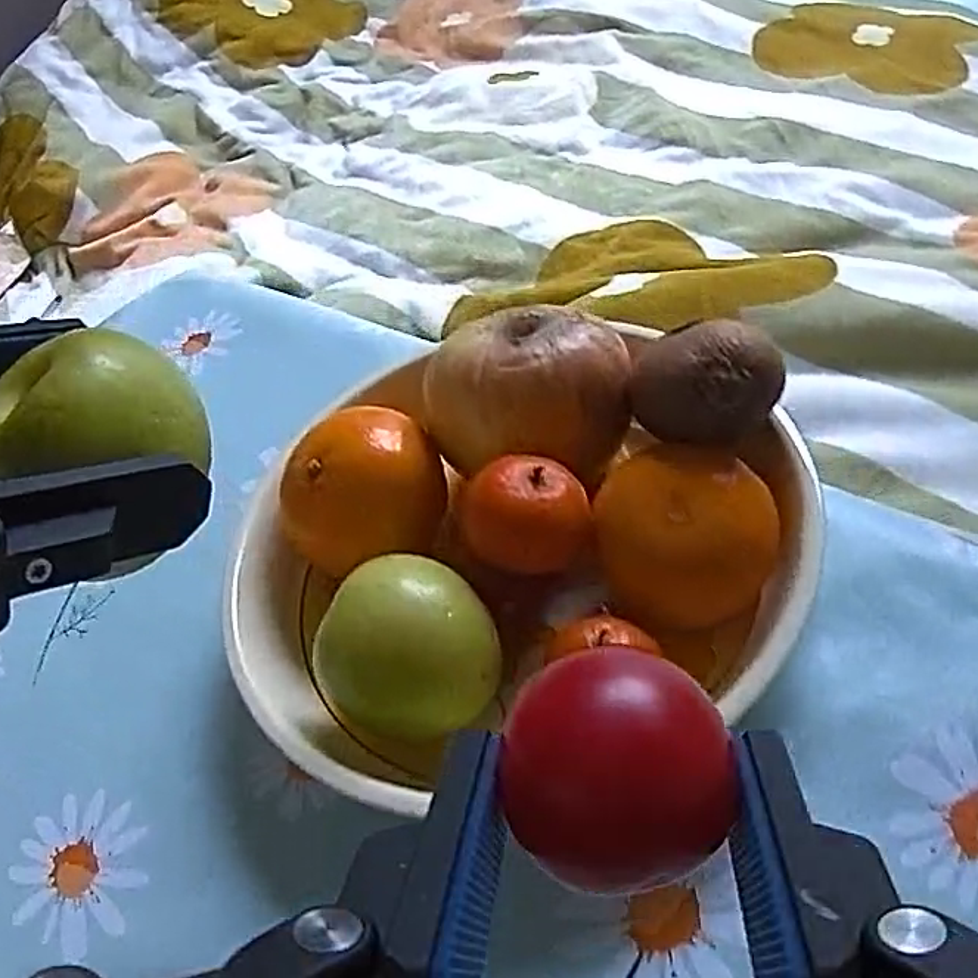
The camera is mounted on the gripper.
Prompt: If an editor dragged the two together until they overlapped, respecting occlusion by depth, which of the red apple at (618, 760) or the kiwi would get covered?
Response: The kiwi

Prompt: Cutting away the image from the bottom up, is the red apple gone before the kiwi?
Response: Yes

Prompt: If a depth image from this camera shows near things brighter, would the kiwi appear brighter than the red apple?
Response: No

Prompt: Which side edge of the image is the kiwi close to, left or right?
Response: Right

